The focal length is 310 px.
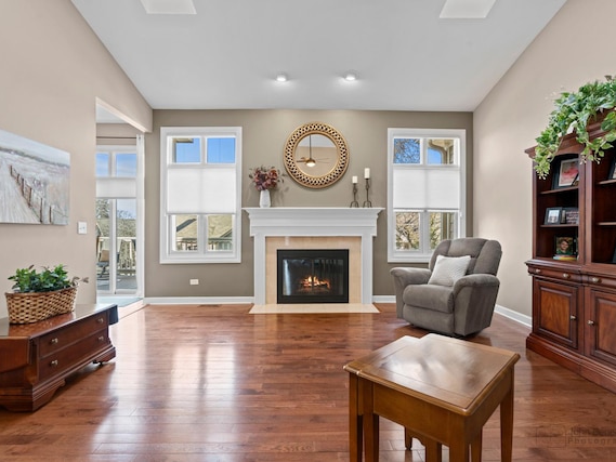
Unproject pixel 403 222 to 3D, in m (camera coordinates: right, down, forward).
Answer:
(1.51, -0.14, 4.88)

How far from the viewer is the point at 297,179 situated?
4708mm

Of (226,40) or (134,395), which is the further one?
(226,40)

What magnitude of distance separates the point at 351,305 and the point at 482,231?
7.35 ft

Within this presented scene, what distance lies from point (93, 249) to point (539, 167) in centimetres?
454

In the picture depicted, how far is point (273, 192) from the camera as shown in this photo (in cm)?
471

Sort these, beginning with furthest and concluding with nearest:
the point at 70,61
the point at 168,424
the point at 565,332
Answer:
the point at 70,61
the point at 565,332
the point at 168,424

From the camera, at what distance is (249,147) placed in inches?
186

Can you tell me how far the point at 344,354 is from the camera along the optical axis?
279cm

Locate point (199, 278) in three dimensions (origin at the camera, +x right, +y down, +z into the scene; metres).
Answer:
(-1.66, 0.73, 4.74)

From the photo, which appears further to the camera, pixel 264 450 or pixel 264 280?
pixel 264 280

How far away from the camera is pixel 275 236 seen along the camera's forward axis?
4.64 metres

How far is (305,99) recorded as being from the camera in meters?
4.48

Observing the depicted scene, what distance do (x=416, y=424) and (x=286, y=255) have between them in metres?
3.70

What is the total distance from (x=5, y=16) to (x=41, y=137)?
918 millimetres

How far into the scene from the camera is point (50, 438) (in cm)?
167

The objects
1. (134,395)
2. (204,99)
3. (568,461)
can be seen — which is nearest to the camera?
(568,461)

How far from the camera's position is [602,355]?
88.3 inches

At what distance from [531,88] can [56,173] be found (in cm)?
515

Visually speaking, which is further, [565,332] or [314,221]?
[314,221]

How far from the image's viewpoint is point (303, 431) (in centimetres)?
172

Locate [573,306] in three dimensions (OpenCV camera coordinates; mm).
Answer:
(2164, 618, 2496)

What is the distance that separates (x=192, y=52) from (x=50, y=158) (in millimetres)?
1958
